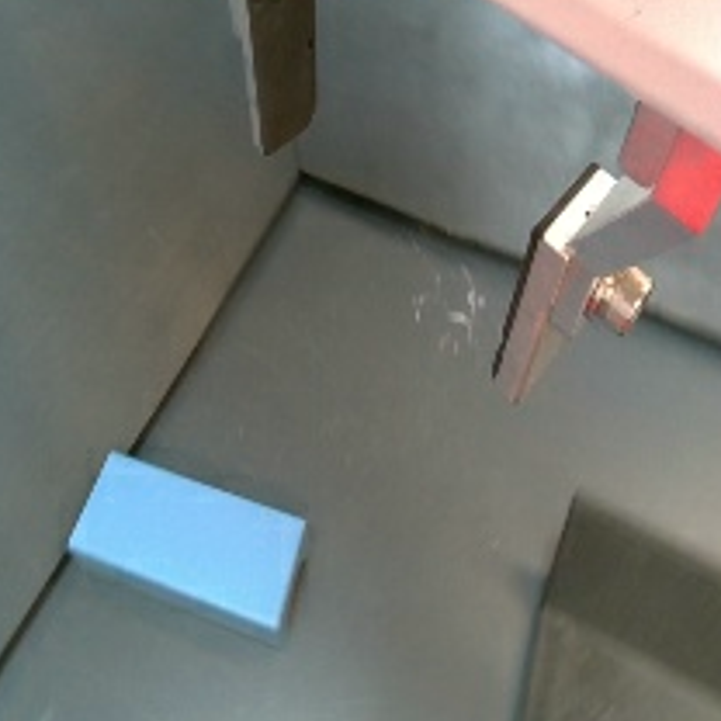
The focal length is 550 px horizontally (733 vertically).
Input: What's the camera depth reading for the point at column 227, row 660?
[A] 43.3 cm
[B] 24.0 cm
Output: B
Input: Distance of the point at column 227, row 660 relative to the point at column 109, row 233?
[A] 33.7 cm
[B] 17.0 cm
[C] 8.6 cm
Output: B
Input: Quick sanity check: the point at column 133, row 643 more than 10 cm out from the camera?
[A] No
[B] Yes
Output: B
